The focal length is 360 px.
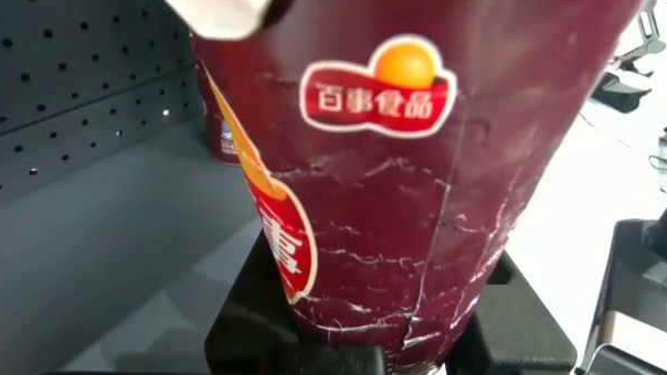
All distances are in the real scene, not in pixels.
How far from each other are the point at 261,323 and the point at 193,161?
12.54 inches

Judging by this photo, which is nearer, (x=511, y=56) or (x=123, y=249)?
(x=511, y=56)

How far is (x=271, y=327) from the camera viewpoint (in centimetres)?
7.4

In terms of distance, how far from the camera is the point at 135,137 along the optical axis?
36.4cm

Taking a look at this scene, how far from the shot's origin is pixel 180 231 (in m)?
0.30

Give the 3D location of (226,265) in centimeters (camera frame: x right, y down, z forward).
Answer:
(-8.3, 6.1, 28.7)

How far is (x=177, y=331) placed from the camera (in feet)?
0.80

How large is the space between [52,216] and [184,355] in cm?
16.4

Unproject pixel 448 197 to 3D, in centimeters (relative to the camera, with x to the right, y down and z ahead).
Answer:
(1.5, 0.1, 4.8)

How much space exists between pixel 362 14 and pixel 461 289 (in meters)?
0.05

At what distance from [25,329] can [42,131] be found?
5.99 inches

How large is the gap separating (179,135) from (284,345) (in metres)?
0.36

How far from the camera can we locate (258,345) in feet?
0.23

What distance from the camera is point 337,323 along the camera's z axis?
0.225 ft

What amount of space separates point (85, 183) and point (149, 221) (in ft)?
0.24

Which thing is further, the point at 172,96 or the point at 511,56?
the point at 172,96

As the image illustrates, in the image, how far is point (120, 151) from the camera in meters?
0.36

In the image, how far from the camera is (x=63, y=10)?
0.872ft

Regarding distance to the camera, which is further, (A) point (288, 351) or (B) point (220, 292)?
(B) point (220, 292)

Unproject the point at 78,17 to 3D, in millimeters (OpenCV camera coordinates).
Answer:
(-190, -127, 276)

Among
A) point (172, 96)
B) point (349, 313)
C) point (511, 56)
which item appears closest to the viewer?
point (511, 56)

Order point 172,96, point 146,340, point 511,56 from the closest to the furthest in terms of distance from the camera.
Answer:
point 511,56 → point 146,340 → point 172,96

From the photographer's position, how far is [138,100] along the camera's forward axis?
0.35 meters
